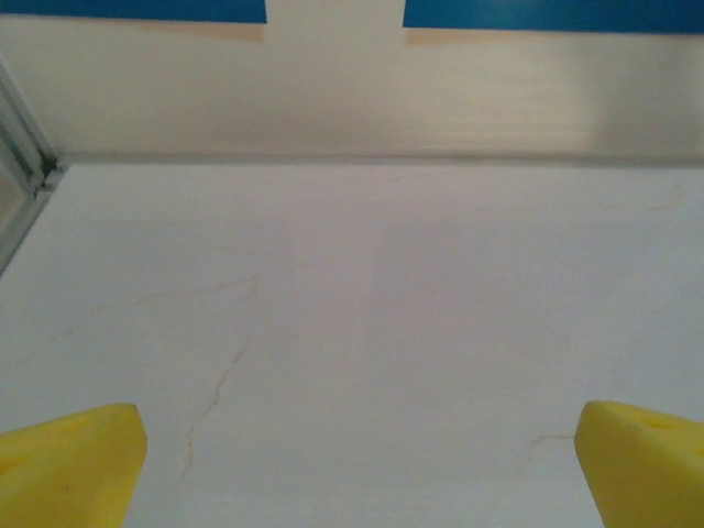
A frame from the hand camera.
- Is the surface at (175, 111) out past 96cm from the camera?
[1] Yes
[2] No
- 2
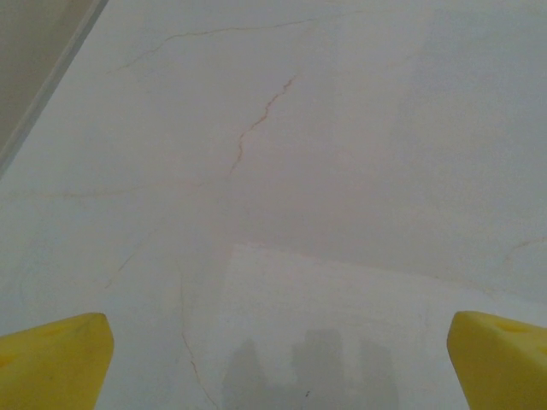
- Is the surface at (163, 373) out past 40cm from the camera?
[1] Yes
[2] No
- 2
